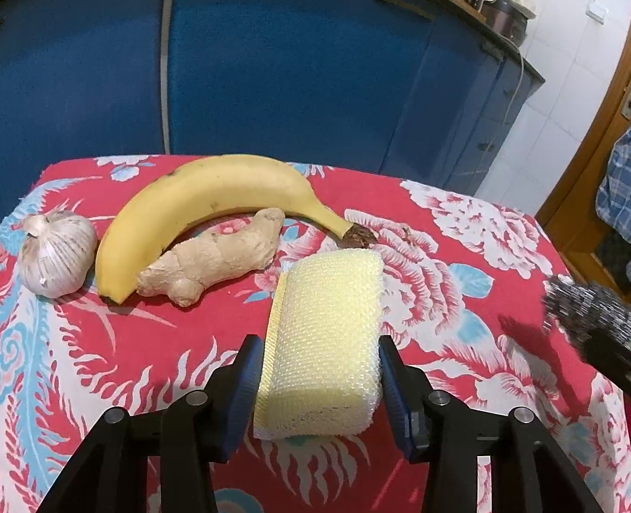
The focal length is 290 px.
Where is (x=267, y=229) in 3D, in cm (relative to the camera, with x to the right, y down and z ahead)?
(-2.6, -1.5, 15.8)

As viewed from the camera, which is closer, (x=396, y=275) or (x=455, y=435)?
(x=455, y=435)

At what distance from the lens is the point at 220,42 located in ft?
0.902

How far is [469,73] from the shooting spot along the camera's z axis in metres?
0.546

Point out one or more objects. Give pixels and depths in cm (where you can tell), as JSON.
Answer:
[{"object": "scourer", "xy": [587, 308]}, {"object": "red flowered tablecloth", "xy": [93, 346], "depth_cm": 10.7}, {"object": "ginger root", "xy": [215, 256], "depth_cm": 13.6}, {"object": "banana", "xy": [215, 195], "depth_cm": 16.0}, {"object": "garlic bulb", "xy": [58, 252]}, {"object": "yellow sponge", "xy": [328, 317], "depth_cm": 11.6}]

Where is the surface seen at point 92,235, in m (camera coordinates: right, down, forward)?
(-0.126, -0.013, 0.128)

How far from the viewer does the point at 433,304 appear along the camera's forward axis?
16.5 cm

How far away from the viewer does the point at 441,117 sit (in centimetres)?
63.1

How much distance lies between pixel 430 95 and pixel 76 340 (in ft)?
2.331

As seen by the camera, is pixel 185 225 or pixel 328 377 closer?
pixel 328 377

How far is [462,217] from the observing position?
24.0 cm

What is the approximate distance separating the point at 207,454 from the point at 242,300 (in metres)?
0.089

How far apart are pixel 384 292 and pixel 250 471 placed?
4.66 inches

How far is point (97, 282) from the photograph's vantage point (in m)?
0.111

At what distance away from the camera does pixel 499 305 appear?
17.5 centimetres

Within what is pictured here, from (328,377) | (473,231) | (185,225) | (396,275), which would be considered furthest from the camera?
(473,231)

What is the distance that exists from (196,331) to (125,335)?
38 millimetres

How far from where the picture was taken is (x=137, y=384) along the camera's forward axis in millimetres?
102
